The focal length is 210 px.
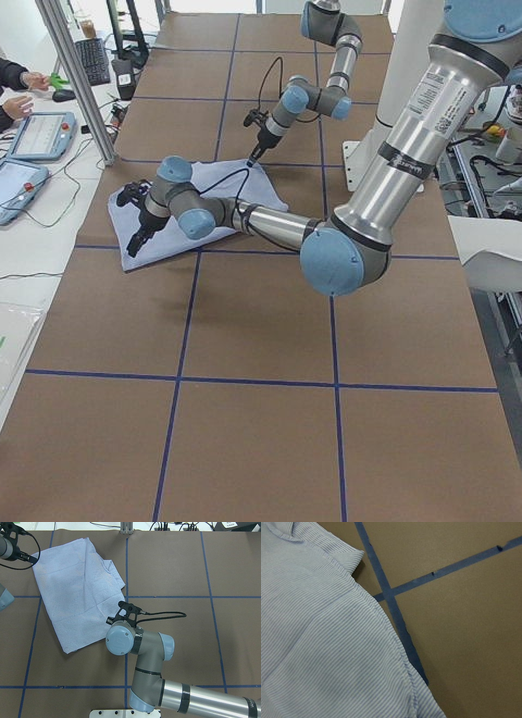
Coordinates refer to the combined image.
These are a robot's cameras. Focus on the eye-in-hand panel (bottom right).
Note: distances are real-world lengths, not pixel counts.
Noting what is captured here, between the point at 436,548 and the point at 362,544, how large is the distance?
92 mm

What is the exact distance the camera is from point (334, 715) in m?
0.166

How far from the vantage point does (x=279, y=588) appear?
8.25 inches

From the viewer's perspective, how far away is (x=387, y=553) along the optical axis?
242 millimetres

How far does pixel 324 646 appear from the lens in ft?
0.598

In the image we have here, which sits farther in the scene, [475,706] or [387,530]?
[387,530]

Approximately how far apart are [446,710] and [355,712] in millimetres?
70

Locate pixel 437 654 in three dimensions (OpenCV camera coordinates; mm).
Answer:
(40, 29, 178)

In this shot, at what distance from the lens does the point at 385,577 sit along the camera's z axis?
0.228 metres

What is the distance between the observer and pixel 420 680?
164mm

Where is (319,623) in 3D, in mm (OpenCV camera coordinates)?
(-64, 3, 188)

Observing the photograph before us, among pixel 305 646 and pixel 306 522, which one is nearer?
pixel 305 646

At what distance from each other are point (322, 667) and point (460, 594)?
14.2 cm

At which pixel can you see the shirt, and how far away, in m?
(319,646), 0.183 m

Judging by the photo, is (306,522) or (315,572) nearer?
(315,572)

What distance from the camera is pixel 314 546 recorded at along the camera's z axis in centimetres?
25.6

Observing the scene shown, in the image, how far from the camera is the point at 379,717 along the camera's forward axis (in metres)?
0.157

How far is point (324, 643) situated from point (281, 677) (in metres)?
0.048
